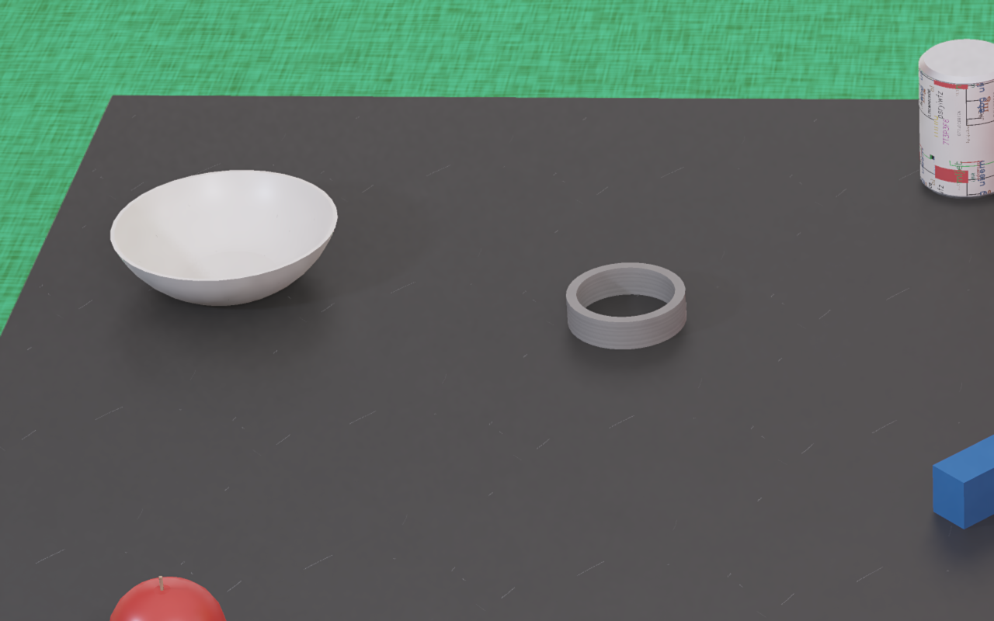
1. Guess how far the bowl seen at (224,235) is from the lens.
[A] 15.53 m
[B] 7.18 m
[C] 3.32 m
C
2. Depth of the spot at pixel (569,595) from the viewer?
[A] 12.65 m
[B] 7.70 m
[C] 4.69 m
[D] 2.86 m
D
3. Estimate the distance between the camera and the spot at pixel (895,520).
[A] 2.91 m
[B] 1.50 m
A
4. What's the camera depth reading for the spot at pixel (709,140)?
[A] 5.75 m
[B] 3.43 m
B
